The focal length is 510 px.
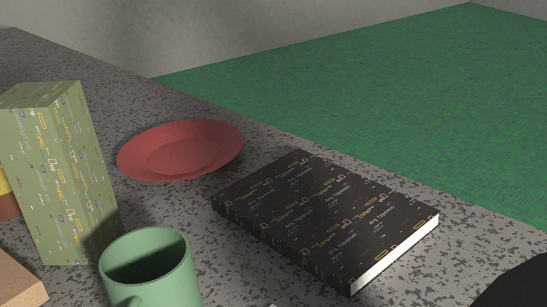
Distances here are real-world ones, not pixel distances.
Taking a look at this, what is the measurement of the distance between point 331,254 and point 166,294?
182 millimetres

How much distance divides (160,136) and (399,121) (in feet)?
6.41

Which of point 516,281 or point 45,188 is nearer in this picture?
point 516,281

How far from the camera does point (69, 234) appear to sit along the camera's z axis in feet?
1.92

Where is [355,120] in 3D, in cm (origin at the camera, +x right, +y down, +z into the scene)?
(42.5, -17.0, 267.4)

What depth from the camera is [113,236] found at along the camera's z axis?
0.64 meters

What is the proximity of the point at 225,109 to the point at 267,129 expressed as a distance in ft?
0.40

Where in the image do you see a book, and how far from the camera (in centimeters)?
(326, 218), 60.7 centimeters

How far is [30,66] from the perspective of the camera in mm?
1298

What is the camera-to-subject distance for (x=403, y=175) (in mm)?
2192

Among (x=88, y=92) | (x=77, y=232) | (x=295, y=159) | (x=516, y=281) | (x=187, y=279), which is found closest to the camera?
(x=516, y=281)

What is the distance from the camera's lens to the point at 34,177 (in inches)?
21.56

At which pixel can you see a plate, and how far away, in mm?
(179,150), 825 mm

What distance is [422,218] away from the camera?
1.941 ft

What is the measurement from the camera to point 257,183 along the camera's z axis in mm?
689

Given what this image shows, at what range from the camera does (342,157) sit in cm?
76.8

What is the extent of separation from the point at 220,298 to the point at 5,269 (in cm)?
24.5

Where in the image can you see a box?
(58, 172)

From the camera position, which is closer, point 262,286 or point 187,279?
point 187,279

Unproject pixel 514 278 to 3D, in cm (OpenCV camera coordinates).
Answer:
(10.8, 5.6, 23.0)
